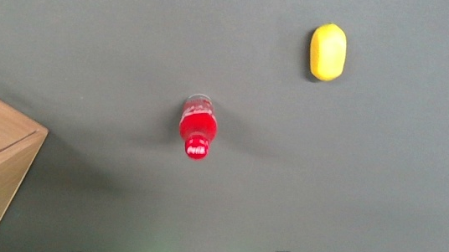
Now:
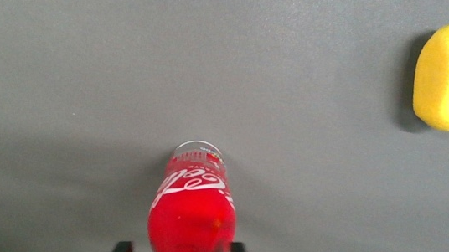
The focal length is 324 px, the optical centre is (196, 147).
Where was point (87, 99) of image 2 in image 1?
[138, 75]
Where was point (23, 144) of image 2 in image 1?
[105, 102]
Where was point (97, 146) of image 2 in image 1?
[144, 101]
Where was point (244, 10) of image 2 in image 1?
[218, 23]
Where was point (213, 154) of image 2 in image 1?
[206, 100]
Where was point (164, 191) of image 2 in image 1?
[185, 115]
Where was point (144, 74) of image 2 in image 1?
[167, 60]
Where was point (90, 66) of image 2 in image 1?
[139, 58]
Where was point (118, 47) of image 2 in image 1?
[153, 46]
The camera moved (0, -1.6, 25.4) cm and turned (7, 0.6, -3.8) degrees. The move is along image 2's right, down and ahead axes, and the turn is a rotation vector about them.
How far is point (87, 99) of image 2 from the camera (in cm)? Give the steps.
In image 1: (138, 75)
Lens distortion: small
With the camera's turn undone = (138, 75) rotated by (-7, -0.6, 3.8) degrees = (139, 112)
Shift in x = 139 - 87 = 52 px
Pixels from centre = 139 - 196 = -57 px
Depth = (focal length · move right - pixels from centre · move ahead) / shift = (324 · 0 - (-57) · 25.4) / 52 = (0 - (-1447.8)) / 52 = 1447.8 / 52 = 27.8 cm
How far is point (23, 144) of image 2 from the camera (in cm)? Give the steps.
In image 1: (105, 102)
Lens distortion: small
With the camera's turn undone = (105, 102) rotated by (-7, -0.6, 3.8) degrees = (104, 136)
Shift in x = 104 - 23 = 81 px
Pixels from centre = 104 - 196 = -92 px
Depth = (focal length · move right - pixels from centre · move ahead) / shift = (324 · 0 - (-92) · 25.4) / 81 = (0 - (-2336.8)) / 81 = 2336.8 / 81 = 28.8 cm
